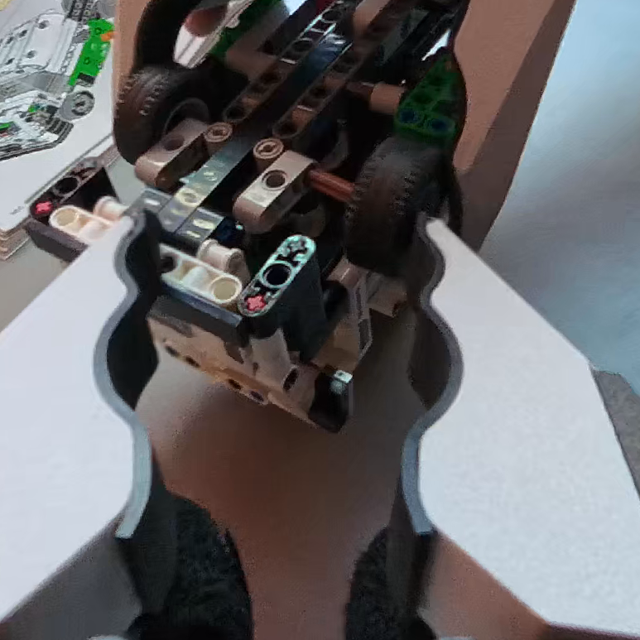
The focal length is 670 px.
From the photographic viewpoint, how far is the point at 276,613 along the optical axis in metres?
0.185

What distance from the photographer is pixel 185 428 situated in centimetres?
22.0

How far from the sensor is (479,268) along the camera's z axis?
11.7 cm

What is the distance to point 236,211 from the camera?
151mm

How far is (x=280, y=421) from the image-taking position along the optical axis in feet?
0.713

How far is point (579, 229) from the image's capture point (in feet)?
0.813

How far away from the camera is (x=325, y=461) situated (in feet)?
0.682

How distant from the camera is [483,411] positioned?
0.089 metres
